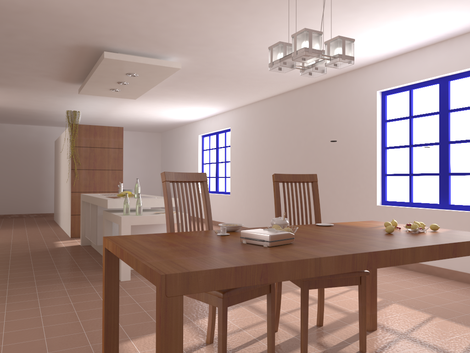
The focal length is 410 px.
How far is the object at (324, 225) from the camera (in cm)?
249.2
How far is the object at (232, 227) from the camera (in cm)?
220.0
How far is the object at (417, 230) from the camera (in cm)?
215.7
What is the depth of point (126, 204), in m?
4.277
